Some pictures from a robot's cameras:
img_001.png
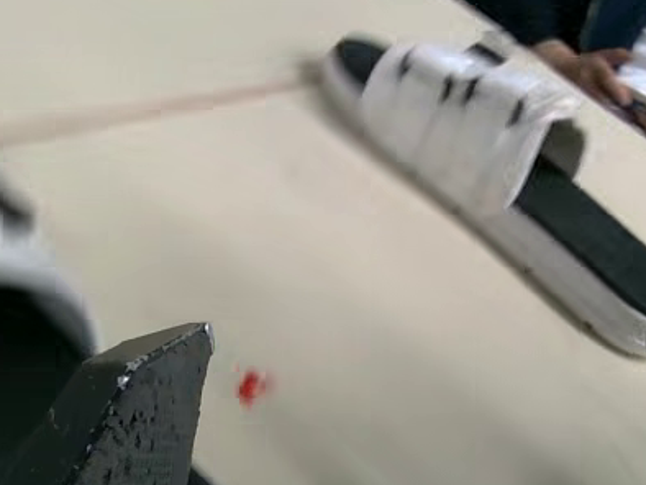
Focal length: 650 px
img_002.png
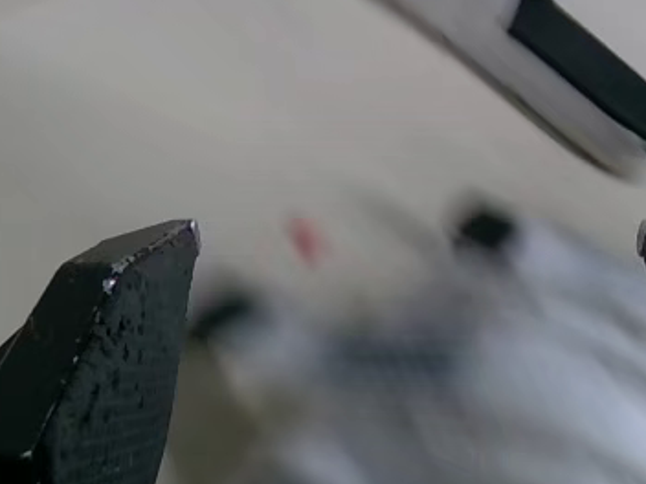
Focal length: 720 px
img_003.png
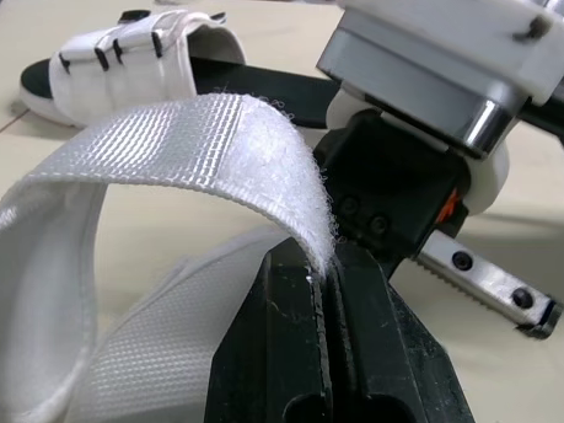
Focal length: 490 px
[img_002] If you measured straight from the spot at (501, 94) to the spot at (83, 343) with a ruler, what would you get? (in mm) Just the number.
341
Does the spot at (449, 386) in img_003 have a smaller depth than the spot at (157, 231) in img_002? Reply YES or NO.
YES
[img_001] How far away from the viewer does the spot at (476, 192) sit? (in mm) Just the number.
350
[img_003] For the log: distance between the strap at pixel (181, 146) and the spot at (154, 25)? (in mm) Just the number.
261
